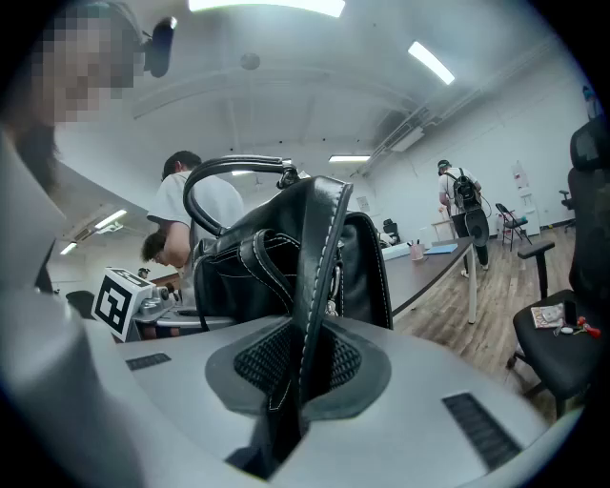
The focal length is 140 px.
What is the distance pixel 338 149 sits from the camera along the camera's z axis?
3641 mm

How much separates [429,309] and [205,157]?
473.7 centimetres

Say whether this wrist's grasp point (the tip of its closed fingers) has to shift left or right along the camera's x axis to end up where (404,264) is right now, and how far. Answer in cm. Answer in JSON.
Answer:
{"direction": "right", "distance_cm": 70.3}

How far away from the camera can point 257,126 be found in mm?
2277

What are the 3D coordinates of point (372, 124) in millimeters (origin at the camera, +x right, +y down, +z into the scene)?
(1737, -2947, 2855)

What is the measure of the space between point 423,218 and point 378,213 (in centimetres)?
170.6

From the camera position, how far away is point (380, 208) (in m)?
4.936

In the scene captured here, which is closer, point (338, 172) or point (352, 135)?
point (352, 135)

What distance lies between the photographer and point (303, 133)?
9.235 feet

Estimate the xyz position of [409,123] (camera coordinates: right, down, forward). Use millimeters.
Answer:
(2441, -2711, 2317)

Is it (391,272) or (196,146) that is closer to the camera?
(391,272)

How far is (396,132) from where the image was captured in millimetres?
2627

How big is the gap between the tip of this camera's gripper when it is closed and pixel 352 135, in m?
4.372

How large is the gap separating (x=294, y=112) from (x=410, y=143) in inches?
125.43

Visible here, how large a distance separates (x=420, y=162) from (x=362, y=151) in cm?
177.2

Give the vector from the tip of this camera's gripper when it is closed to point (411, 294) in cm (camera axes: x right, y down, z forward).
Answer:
(42.9, 15.9, 36.2)

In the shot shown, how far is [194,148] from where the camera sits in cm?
216.4

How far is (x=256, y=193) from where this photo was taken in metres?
4.120

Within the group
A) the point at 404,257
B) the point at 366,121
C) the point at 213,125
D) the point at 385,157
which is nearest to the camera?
the point at 404,257

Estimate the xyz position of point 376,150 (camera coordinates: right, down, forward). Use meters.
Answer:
(2.032, -2.546, 3.405)

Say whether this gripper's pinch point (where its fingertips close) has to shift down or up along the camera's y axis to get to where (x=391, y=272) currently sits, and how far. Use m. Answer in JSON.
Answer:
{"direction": "down", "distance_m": 0.149}

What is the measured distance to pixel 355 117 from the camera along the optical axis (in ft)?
8.494

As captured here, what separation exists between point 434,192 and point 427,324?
11.992ft

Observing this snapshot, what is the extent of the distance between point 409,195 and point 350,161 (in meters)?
2.200

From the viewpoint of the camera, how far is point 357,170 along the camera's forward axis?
4.616 meters

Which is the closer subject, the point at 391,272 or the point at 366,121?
the point at 391,272

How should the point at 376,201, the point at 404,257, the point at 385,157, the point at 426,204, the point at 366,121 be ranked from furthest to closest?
1. the point at 376,201
2. the point at 385,157
3. the point at 426,204
4. the point at 366,121
5. the point at 404,257
